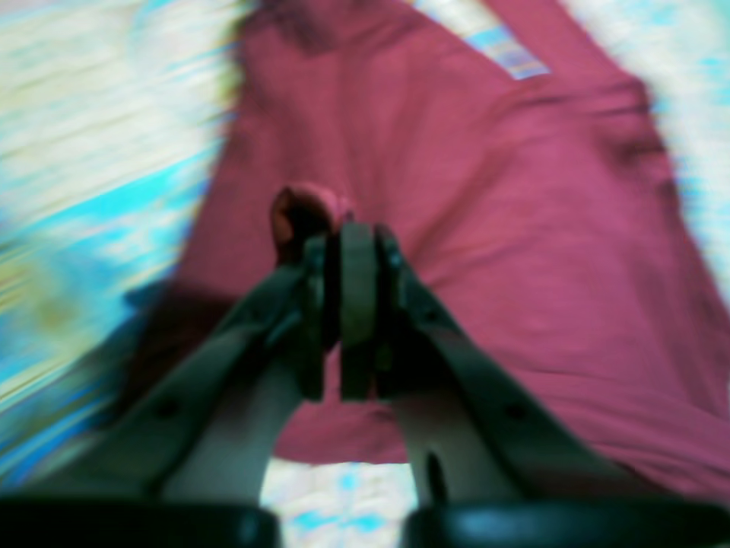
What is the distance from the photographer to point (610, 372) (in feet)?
1.287

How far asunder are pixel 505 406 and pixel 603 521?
24 millimetres

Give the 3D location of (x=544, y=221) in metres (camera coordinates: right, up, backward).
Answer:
(0.159, 0.047, -0.373)

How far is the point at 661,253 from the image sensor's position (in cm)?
46.8

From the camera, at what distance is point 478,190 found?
338mm

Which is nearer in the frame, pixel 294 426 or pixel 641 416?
pixel 294 426

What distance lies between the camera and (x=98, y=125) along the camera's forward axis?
0.666ft

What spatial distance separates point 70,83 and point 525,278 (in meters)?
0.335

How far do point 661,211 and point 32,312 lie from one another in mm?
581

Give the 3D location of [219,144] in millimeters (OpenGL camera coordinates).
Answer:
(-83, 74, -234)

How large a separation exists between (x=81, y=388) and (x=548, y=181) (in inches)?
15.15

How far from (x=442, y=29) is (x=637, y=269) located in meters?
0.310

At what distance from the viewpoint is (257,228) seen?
0.783 feet

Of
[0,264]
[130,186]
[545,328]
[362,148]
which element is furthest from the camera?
[545,328]

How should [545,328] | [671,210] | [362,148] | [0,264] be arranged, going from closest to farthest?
[0,264] → [362,148] → [545,328] → [671,210]

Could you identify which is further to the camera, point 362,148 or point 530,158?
point 530,158

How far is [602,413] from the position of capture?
1.227 ft

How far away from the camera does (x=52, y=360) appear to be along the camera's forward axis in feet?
0.590

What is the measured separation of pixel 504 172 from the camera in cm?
35.7

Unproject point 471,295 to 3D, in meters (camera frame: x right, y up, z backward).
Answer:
(0.081, -0.017, -0.320)

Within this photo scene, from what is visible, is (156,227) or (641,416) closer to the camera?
(156,227)

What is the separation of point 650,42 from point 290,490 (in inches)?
26.21

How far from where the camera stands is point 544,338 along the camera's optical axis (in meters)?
0.354
